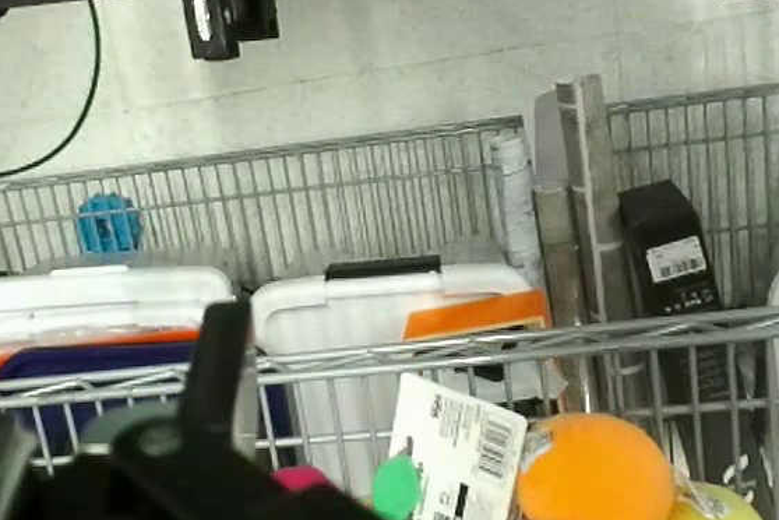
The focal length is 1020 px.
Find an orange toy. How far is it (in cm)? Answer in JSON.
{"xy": [595, 484], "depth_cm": 52.9}
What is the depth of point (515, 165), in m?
1.119
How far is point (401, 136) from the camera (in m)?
1.206
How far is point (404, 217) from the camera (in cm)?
125.4
